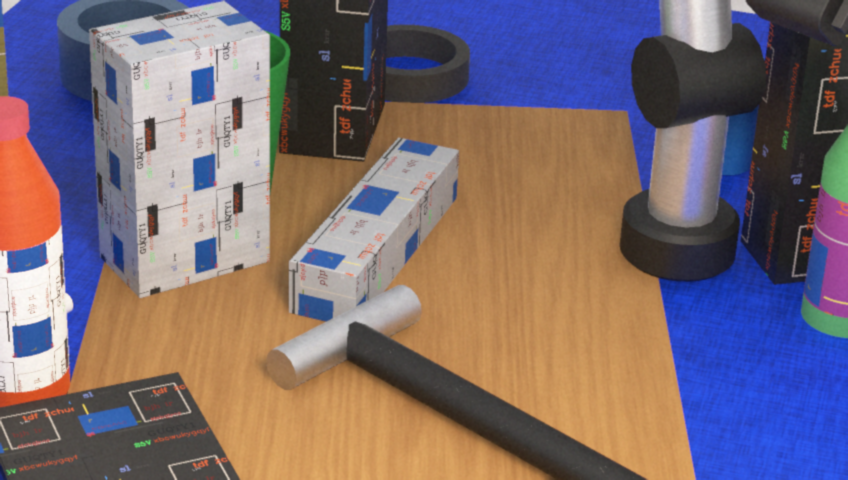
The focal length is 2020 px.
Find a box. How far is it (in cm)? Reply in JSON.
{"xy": [181, 146], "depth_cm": 127.4}
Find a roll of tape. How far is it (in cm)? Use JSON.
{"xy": [429, 78], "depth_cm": 157.4}
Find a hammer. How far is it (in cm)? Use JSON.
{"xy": [433, 385], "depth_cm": 119.9}
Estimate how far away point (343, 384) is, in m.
1.234
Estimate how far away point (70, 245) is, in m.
1.371
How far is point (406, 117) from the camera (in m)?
1.555
